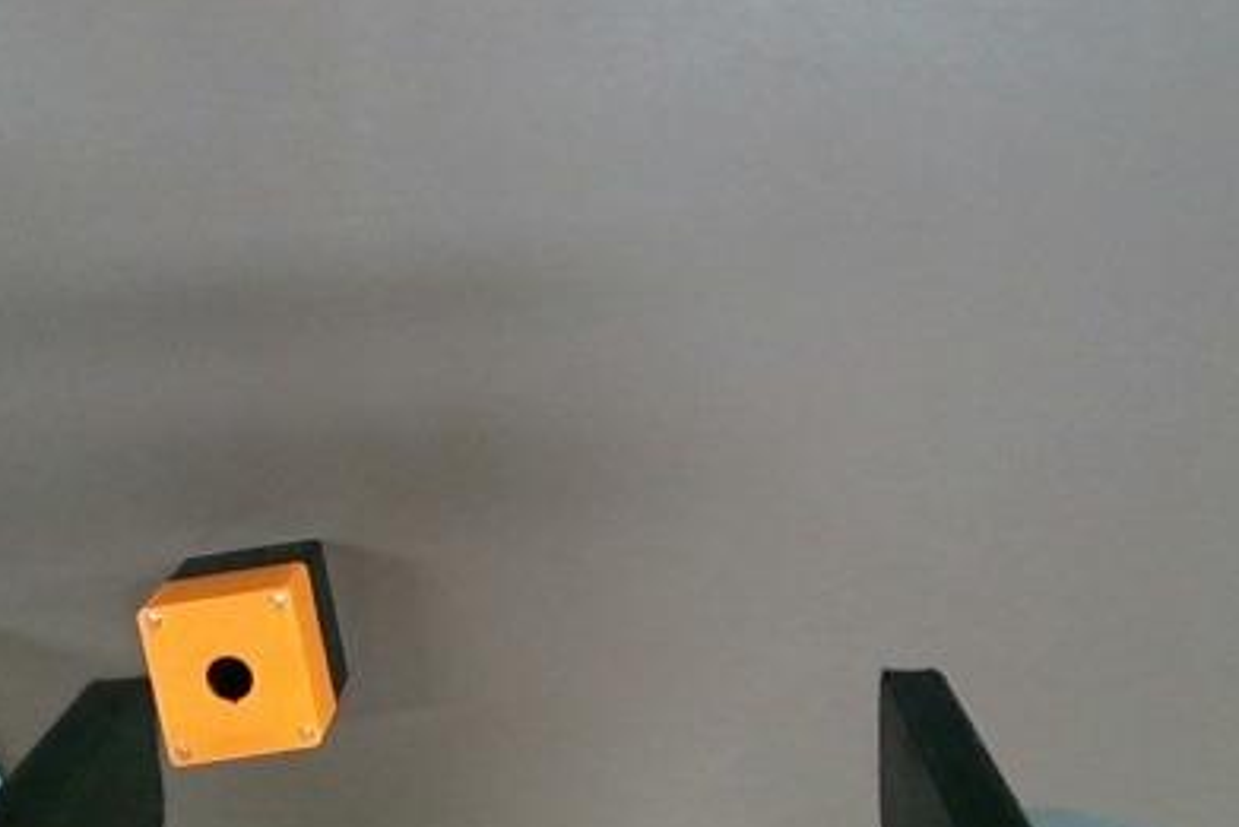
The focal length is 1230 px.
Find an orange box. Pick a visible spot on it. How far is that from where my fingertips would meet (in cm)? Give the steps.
Where the fingertips would meet: at (519, 692), depth ≈ 16.4 cm
Orange box: at (245, 651), depth ≈ 55.4 cm
Forward = object depth - fingertip depth = 55.4 - 16.4 = 39.0 cm
Right of the fingertips ≈ -15.0 cm
Down from the fingertips ≈ 12.4 cm
Total distance = √(forward² + right² + down²) = √(39.0² + (-15.0)² + 12.4²) = 43.6 cm
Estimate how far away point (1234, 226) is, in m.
0.588
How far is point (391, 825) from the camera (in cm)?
63.3
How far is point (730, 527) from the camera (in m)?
0.610
